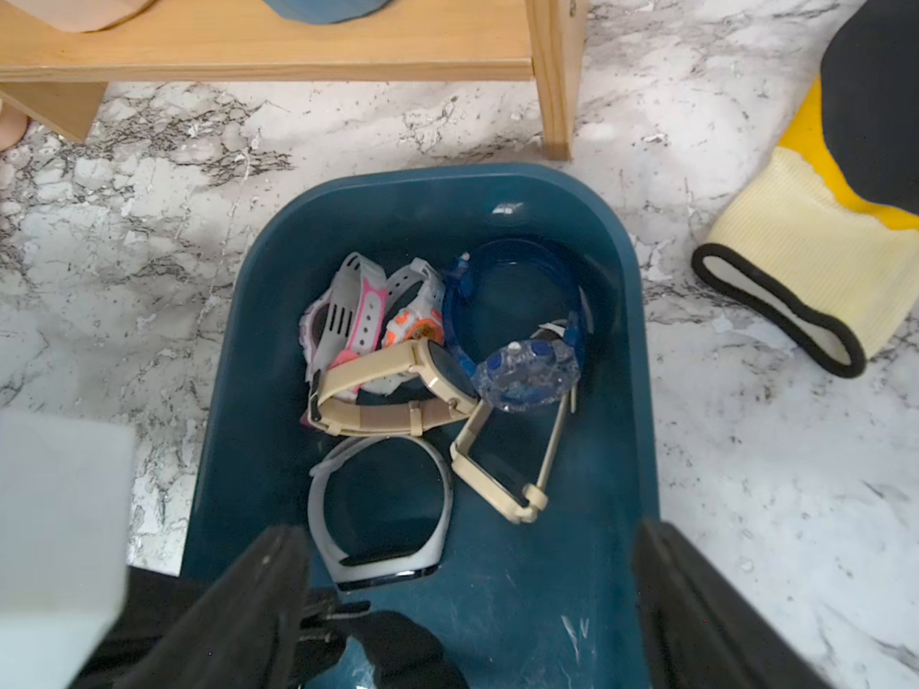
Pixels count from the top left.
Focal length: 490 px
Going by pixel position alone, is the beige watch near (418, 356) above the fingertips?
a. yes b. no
a
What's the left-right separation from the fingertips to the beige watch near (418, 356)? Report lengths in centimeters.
1.6 cm to the left
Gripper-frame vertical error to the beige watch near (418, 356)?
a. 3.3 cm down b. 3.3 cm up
a
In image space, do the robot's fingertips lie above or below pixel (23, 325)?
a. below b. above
a
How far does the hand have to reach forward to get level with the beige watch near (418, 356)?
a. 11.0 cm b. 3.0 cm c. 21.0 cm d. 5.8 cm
a
